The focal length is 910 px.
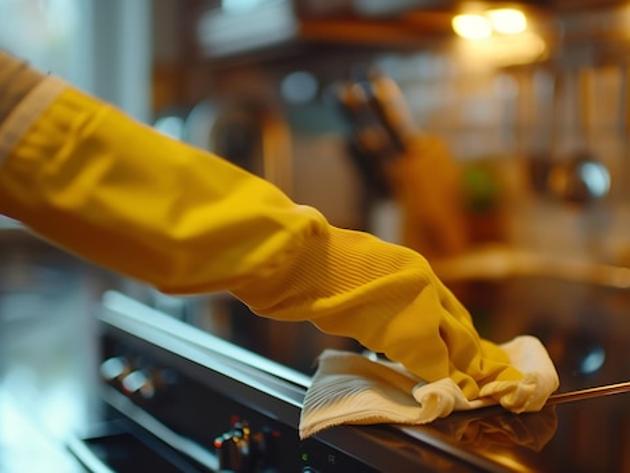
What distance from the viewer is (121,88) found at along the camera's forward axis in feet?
7.47

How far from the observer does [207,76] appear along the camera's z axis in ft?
6.73

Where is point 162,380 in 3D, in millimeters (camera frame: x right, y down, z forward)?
(-163, 154, 981)

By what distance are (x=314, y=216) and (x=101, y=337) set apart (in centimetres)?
67

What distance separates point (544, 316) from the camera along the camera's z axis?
1.14 meters

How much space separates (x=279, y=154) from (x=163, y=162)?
1360mm

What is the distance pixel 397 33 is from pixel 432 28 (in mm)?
75

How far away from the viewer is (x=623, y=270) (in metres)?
1.35

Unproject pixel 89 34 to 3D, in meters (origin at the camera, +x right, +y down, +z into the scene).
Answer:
(-0.56, -0.51, 2.31)

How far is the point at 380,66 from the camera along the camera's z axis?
6.01ft

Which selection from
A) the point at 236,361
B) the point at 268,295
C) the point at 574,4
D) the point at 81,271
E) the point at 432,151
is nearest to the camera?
the point at 268,295

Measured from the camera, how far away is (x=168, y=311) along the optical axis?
3.79 feet

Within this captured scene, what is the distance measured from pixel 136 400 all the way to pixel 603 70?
0.82 m

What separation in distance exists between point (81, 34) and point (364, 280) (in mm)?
1889

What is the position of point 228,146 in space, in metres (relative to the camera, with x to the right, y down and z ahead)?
(-0.19, -0.20, 1.99)

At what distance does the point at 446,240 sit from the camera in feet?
5.27

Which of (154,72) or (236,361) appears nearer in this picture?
(236,361)

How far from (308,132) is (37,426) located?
1093mm

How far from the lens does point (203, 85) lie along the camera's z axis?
2050mm

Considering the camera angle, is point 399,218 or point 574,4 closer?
point 574,4

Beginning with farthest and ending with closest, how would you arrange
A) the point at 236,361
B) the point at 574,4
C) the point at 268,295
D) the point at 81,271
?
1. the point at 81,271
2. the point at 574,4
3. the point at 236,361
4. the point at 268,295

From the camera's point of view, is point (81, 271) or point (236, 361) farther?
point (81, 271)

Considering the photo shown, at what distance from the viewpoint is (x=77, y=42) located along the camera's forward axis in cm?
234
